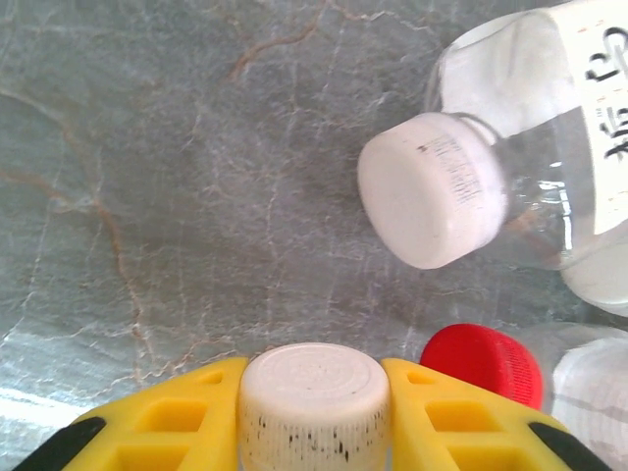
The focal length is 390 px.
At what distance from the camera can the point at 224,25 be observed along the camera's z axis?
104 millimetres

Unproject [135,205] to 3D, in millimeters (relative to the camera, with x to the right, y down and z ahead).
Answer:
(-46, -8, 103)

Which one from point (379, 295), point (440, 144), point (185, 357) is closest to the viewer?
point (440, 144)

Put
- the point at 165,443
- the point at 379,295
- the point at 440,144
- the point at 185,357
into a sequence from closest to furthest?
the point at 165,443 < the point at 440,144 < the point at 185,357 < the point at 379,295

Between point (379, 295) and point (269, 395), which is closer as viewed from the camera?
point (269, 395)

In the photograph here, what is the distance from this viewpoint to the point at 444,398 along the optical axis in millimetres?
70

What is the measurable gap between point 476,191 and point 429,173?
1.2cm

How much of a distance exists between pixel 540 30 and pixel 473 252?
0.08 m

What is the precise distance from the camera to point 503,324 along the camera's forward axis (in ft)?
0.54

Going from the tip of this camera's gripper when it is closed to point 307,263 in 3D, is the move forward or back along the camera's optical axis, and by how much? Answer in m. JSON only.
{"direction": "forward", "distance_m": 0.031}

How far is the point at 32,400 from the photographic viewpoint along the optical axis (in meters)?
0.10

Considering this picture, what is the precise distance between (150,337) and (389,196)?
0.255 feet

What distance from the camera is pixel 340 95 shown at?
0.394ft

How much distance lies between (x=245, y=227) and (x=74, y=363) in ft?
0.19

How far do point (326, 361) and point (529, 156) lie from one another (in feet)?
0.23

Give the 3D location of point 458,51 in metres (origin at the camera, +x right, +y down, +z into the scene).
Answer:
(0.043, -0.054, 0.111)

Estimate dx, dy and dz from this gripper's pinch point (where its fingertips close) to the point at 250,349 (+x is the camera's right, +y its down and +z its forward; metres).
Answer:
(-0.020, 0.001, 0.028)

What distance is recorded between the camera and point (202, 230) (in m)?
0.11

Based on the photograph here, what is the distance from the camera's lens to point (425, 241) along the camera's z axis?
9.8cm

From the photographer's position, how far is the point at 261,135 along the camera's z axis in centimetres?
11.2

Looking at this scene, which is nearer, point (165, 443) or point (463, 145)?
point (165, 443)

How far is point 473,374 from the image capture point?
0.347ft

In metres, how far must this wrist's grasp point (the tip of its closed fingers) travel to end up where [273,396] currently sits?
0.03

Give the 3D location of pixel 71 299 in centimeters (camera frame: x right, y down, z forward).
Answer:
(-6.2, 1.7, 10.0)

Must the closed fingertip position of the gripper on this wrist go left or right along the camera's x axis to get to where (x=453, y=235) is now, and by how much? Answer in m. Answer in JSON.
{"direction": "right", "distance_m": 0.033}

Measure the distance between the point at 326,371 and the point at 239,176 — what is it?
0.06 meters

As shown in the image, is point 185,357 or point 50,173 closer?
point 50,173
